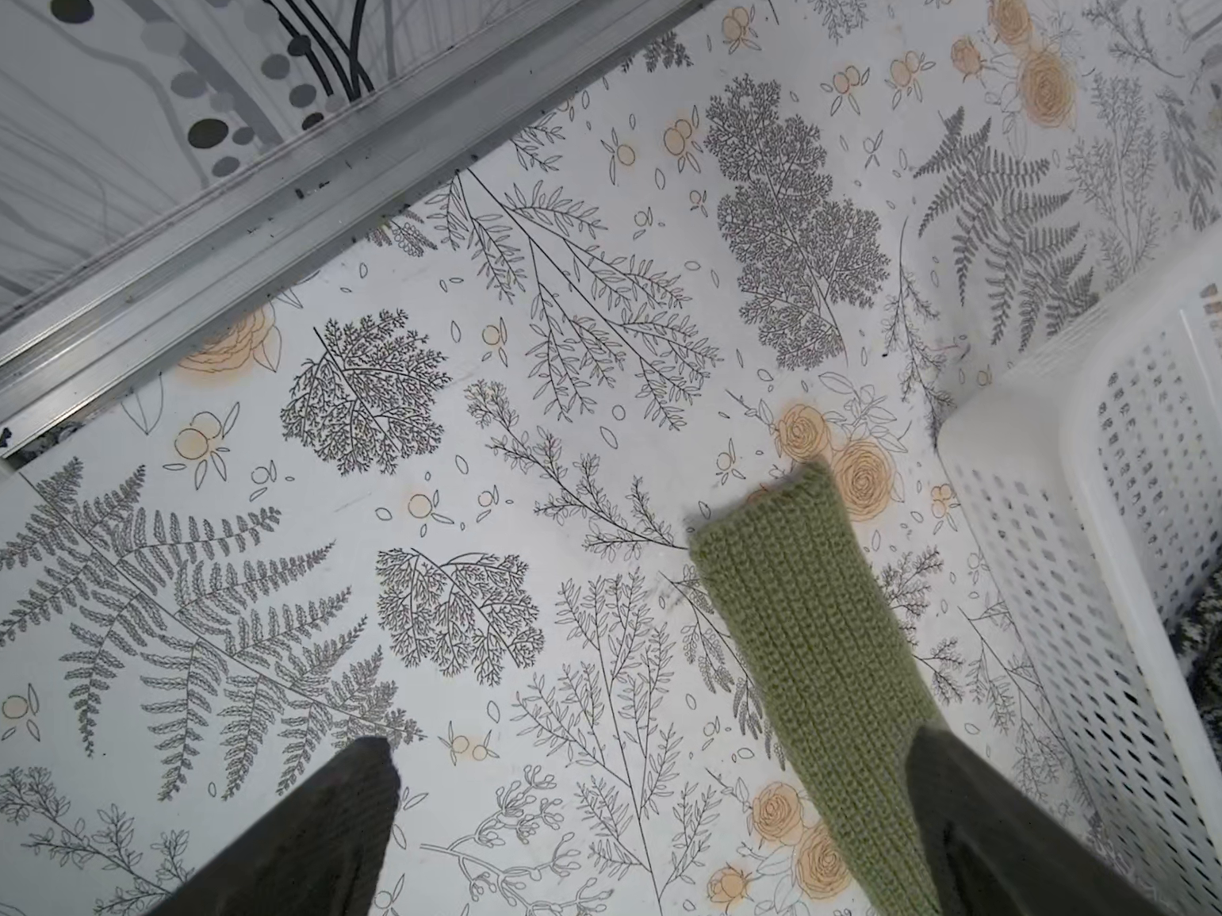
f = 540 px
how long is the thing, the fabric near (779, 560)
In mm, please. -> It measures roughly 213 mm.
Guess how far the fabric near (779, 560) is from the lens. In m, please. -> Roughly 0.257 m.
